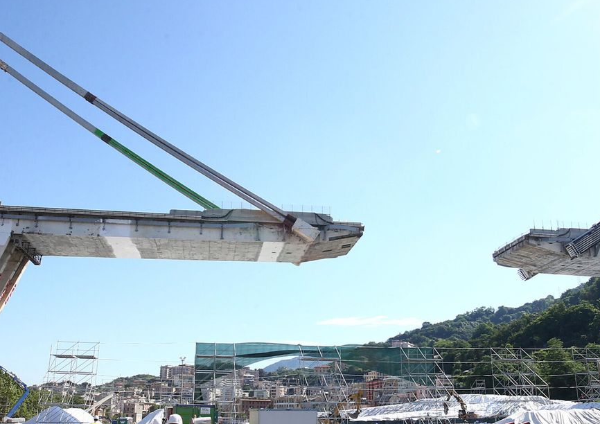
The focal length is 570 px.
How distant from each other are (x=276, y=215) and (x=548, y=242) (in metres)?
17.1

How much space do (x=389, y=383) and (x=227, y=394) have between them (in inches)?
542

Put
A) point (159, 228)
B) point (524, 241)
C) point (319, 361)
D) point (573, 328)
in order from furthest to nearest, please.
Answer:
point (573, 328), point (319, 361), point (524, 241), point (159, 228)

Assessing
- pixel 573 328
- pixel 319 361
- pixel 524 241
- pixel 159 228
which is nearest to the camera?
pixel 159 228

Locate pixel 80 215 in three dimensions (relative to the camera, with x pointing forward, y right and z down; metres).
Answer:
(27.11, -10.32, 0.20)

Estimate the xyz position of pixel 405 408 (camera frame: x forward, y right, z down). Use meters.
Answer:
(38.06, 7.20, 13.41)

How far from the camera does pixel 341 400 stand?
37.4 metres

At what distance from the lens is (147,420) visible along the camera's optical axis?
38133 millimetres

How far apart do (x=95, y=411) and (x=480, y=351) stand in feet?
143

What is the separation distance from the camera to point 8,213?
26.9 metres

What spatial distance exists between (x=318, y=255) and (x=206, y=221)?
5.92m

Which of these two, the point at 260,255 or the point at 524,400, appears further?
the point at 524,400

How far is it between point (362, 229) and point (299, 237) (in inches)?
121

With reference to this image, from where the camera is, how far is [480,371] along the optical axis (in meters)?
59.2

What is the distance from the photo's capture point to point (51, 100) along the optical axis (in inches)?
1150

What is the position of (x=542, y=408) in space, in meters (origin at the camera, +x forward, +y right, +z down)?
(28.88, 12.60, 10.21)

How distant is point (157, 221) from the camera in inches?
1066

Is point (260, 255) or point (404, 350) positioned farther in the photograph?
point (404, 350)

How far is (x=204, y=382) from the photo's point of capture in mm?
39070

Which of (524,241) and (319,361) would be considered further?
(319,361)

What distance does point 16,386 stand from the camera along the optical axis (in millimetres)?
74439

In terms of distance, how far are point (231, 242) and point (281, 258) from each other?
354 centimetres

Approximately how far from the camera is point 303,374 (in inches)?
1582
